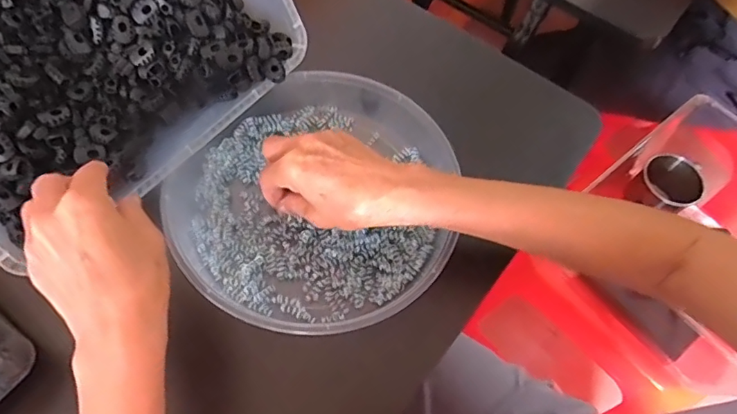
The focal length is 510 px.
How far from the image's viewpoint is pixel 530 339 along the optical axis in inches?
44.68

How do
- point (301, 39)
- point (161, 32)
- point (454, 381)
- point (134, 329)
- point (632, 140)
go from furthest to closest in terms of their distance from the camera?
point (632, 140) → point (454, 381) → point (301, 39) → point (161, 32) → point (134, 329)

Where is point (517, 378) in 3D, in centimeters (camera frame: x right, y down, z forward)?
(16.1, 18.5, 55.1)

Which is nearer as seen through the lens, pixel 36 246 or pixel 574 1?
pixel 36 246

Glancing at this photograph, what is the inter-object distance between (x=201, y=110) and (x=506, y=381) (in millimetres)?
409

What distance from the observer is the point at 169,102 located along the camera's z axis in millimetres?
426

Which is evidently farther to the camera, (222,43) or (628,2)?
(628,2)

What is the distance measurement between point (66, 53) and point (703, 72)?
0.86 metres

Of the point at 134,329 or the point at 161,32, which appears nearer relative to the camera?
the point at 134,329

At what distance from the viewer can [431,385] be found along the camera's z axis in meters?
0.54

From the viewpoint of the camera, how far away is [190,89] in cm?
43.0

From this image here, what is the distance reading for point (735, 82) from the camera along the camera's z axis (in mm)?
786

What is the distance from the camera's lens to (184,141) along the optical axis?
415 millimetres

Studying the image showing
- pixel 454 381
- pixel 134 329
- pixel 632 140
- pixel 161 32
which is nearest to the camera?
pixel 134 329

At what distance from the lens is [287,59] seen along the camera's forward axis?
46.1 centimetres

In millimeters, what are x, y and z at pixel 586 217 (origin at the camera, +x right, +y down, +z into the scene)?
(153, 7, 357)

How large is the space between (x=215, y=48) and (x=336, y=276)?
0.22 metres

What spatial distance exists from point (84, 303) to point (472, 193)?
249 millimetres

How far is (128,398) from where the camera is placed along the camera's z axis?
0.26 metres

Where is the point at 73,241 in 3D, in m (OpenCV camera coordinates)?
(-0.162, 0.019, 0.280)

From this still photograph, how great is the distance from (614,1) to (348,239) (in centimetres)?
42.0

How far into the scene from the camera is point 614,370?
2.338 feet
